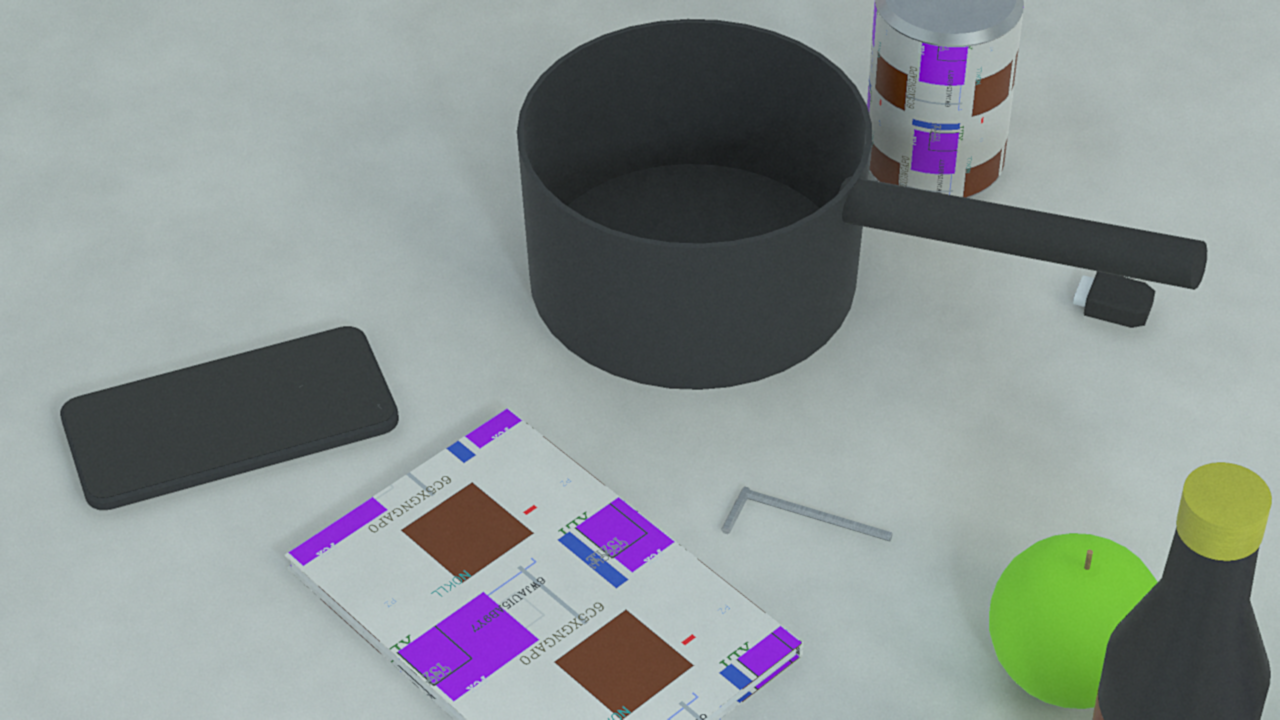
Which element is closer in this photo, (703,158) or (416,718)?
(416,718)

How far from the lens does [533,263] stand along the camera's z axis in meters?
1.247

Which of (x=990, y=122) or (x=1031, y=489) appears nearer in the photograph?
(x=1031, y=489)

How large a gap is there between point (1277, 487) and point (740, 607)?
26.3 centimetres

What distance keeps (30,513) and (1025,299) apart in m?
0.493

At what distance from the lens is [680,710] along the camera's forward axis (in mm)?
1083

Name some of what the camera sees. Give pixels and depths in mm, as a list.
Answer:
- phone [227,417]: 1209 mm
- can [942,92]: 1269 mm

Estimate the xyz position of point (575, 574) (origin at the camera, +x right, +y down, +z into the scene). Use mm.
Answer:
(-29, 95, 1137)

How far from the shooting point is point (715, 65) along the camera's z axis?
1.297 metres

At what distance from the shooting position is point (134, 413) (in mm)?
1211

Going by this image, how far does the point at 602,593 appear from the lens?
1129mm

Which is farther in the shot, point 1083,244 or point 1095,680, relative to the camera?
point 1083,244

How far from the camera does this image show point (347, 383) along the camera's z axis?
1.224 metres

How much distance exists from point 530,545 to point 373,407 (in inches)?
4.61

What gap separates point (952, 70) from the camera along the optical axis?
125.9 cm

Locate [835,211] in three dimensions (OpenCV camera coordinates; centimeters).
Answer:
(9.1, -6.9, 118.7)

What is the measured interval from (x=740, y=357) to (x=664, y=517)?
94 mm

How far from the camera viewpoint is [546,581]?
3.720ft
